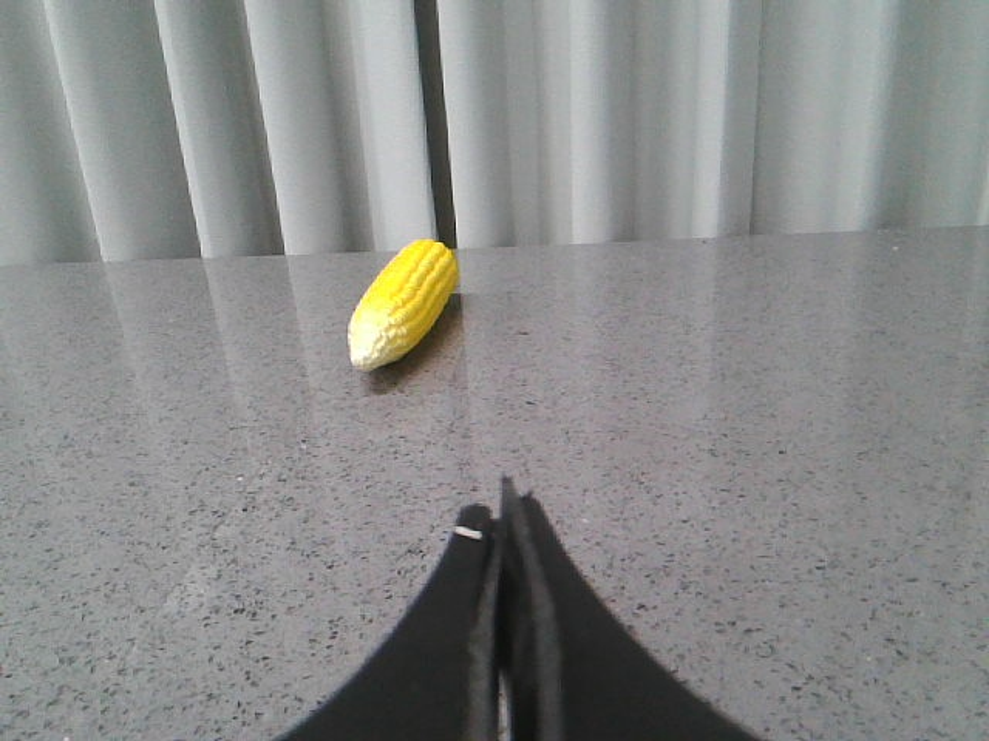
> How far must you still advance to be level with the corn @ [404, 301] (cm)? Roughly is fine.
Approximately 34 cm.
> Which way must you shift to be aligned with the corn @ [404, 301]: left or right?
Left.
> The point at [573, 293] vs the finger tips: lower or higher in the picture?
Higher.
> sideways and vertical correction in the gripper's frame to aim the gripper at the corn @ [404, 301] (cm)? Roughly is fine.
Left by 6 cm and down by 6 cm.
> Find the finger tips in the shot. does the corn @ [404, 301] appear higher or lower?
Higher.
